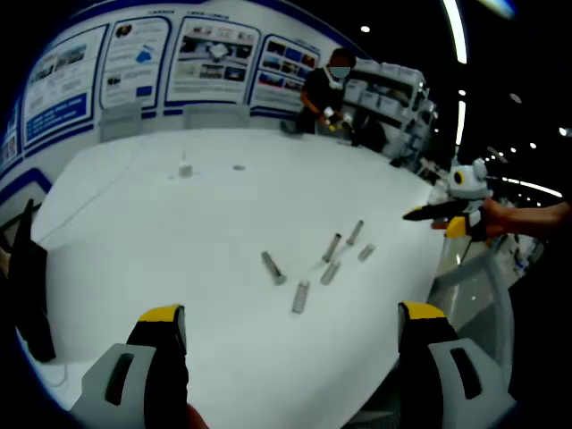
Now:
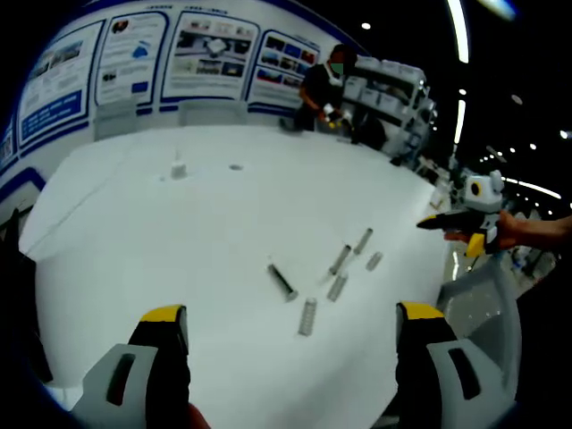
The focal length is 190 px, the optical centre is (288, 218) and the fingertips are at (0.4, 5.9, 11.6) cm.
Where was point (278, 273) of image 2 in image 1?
[271, 259]
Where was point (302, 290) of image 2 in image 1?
[296, 275]
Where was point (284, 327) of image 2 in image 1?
[279, 314]
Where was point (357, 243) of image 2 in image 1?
[350, 234]
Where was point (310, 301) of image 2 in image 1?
[303, 283]
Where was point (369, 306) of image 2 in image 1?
[361, 291]
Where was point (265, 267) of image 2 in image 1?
[260, 256]
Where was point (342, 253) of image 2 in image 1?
[334, 241]
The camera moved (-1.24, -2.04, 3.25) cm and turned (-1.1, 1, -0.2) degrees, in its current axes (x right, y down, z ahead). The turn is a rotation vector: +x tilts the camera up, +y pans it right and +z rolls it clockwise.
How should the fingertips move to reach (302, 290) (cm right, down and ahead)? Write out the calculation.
Same point in image 1: (296, 275)
Lens distortion: too large to triangulate
Depth ≈ 25.7 cm
Right of the camera ≈ 2.0 cm
Down from the camera ≈ 10.3 cm
Offset = (right, down, depth) - fingertips = (2.0, 10.3, 25.7) - (0.4, 5.9, 11.6) = (1.6, 4.4, 14.1) cm
Between the fingers? no
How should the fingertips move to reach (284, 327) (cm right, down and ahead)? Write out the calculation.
Same point in image 1: (279, 314)
Lens distortion: too large to triangulate
Depth ≈ 20.6 cm
Right of the camera ≈ -0.5 cm
Down from the camera ≈ 13.3 cm
Offset = (right, down, depth) - fingertips = (-0.5, 13.3, 20.6) - (0.4, 5.9, 11.6) = (-0.9, 7.4, 9.0) cm
Between the fingers? no
